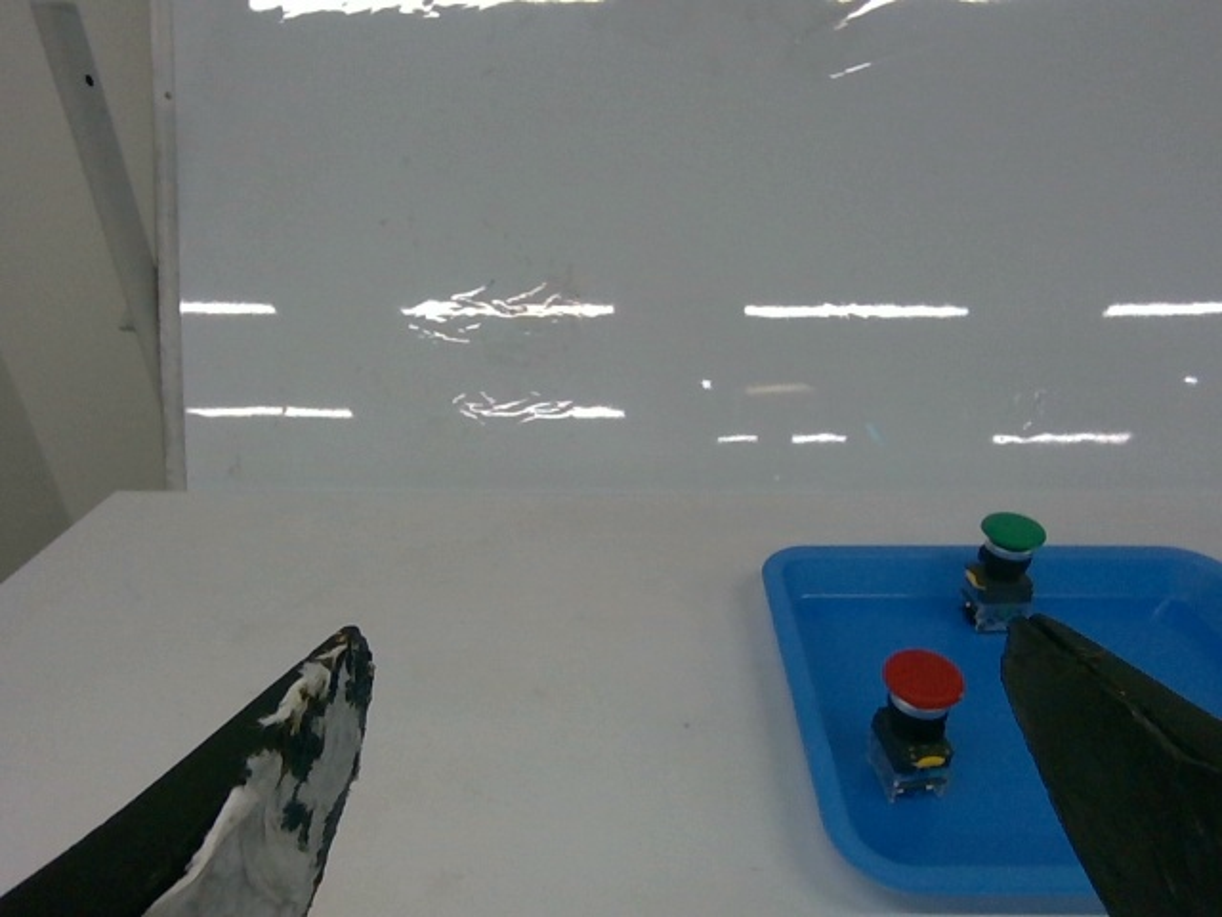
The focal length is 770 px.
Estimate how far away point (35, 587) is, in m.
0.575
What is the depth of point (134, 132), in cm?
71.2
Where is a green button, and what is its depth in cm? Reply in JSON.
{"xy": [1016, 533], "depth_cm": 48.5}
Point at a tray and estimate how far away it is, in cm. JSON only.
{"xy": [850, 606], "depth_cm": 53.8}
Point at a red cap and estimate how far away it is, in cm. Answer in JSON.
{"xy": [919, 677], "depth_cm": 37.5}
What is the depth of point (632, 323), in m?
0.689
